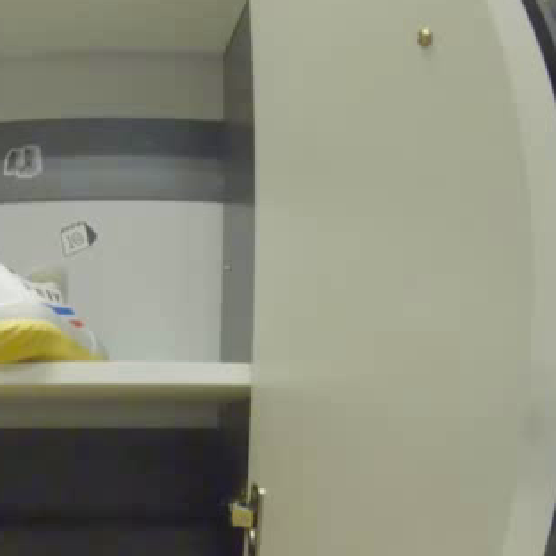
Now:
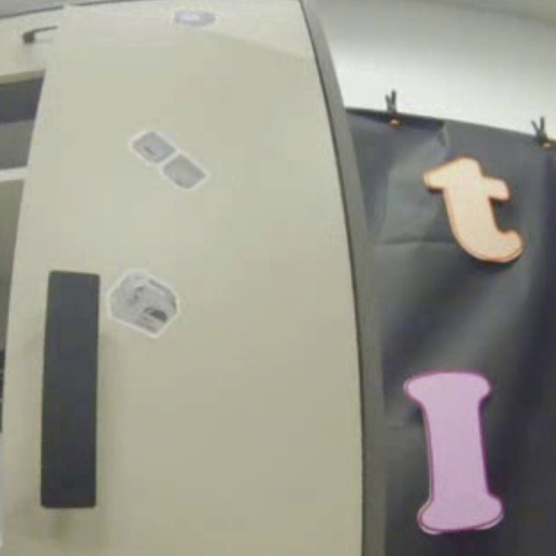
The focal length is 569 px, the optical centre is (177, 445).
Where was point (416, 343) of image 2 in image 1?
hidden
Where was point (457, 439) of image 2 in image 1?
hidden
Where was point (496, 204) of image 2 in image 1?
hidden
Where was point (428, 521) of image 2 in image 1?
hidden
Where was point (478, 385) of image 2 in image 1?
hidden
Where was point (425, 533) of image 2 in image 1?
hidden
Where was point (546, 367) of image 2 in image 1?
hidden
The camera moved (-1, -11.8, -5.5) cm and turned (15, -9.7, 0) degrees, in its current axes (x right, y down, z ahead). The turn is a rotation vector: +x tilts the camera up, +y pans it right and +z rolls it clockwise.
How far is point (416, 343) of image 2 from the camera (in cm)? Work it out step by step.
Match in image 1: hidden, so can't triangulate
Estimated depth ≈ 92.9 cm
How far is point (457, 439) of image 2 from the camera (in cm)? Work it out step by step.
Match in image 1: hidden, so can't triangulate
Estimated depth ≈ 89.6 cm
